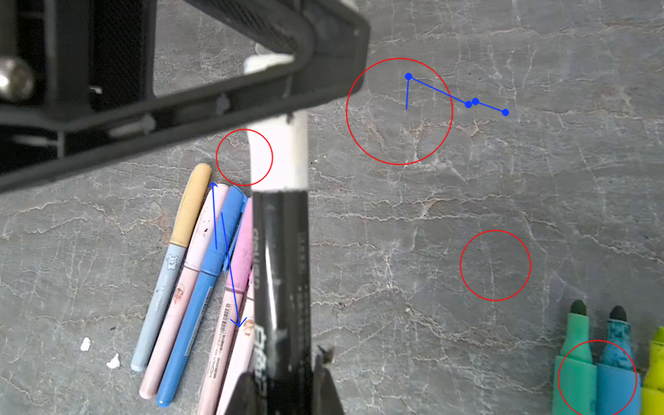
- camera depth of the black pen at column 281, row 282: 8 centimeters.
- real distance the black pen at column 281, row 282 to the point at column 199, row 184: 19 centimeters.
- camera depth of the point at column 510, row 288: 20 centimeters.
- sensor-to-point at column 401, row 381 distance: 20 centimeters.
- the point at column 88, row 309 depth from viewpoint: 25 centimeters.
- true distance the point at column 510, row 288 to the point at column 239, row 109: 18 centimeters.
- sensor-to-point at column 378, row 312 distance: 21 centimeters.
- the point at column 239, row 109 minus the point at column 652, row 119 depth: -13 centimeters.
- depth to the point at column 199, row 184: 24 centimeters.
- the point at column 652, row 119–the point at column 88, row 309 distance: 37 centimeters.
